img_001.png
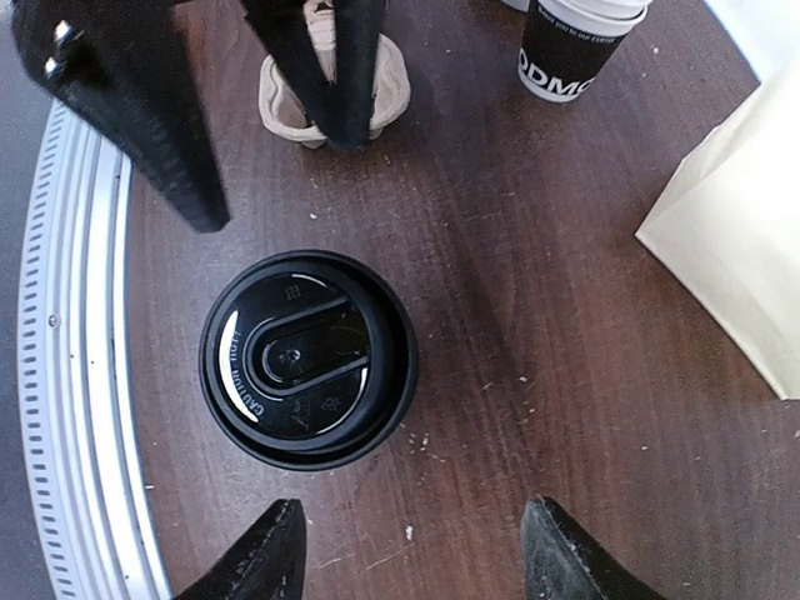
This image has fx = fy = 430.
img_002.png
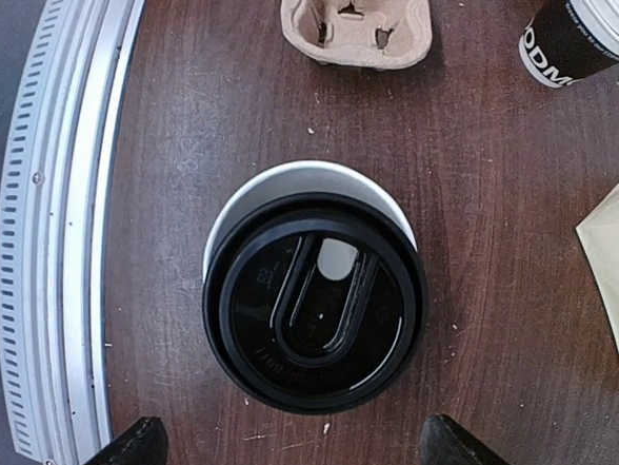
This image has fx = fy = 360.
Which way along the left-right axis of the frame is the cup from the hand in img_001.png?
Right.
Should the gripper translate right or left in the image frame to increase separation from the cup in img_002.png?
Left.
